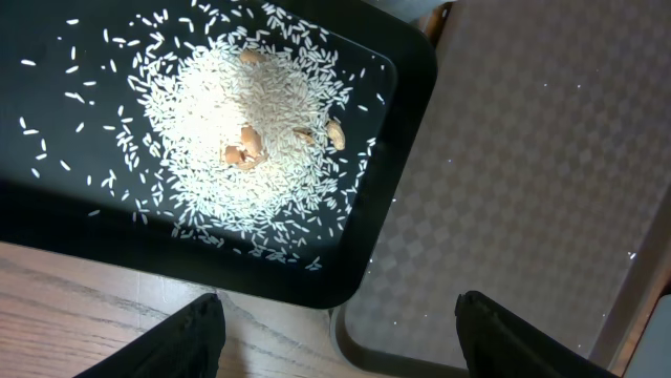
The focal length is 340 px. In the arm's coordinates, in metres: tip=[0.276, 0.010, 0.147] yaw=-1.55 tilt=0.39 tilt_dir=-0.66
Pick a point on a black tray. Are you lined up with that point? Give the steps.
Black tray: at (47, 204)
Where the gripper would land: (282, 202)
Error right in the image ≈ -0.146 m
Error up in the image ≈ 0.003 m
Image right, in the arm's axes = (cos(yaw), sin(yaw)) = (cos(-1.55), sin(-1.55)) = (0.021, -1.000)
Image up, in the arm's axes = (-sin(yaw), cos(yaw)) = (1.000, 0.021)
Move = error right × image right + error up × image up = -0.146 × (0.021, -1.000) + 0.003 × (1.000, 0.021) = (0.000, 0.146) m
New position = tip + move = (0.276, 0.010) + (0.000, 0.146) = (0.276, 0.156) m
Length of the move = √(0.000² + 0.146²) = 0.146 m
Lined up (within 0.02 m)? 0.146 ≥ 0.02, so no
